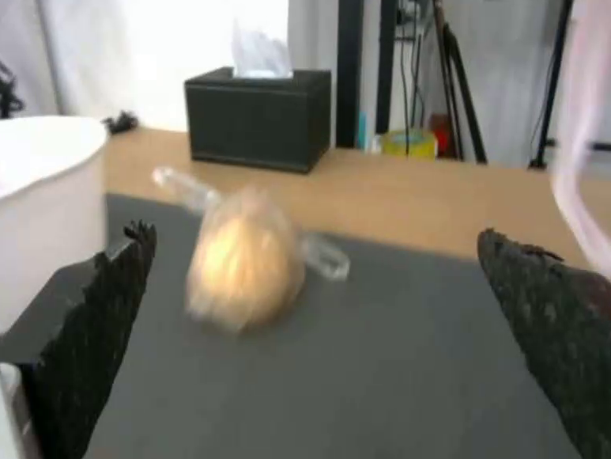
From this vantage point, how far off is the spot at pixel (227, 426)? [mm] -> approx. 251 millimetres
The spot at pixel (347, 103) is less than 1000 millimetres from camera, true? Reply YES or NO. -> YES
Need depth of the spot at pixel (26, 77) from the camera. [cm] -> approx. 78.8 centimetres
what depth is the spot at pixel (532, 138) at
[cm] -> approx. 244.2 centimetres
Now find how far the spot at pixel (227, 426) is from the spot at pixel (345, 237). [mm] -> approx. 224 millimetres
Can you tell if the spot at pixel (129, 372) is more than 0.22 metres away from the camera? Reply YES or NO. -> YES
